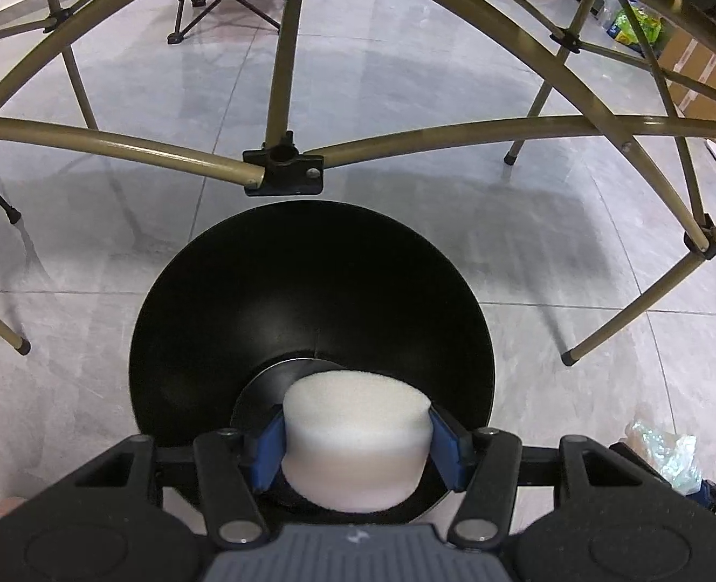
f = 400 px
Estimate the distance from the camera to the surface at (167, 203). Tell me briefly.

Estimated at 60.7 centimetres.

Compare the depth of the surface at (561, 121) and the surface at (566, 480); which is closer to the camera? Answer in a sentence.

Pretty sure it's the surface at (566, 480).

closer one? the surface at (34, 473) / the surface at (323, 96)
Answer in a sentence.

The surface at (34, 473) is the nearer one.

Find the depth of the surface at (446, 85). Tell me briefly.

Somewhere near 89.4 centimetres.

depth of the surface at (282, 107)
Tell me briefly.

Estimated at 25.1 centimetres.

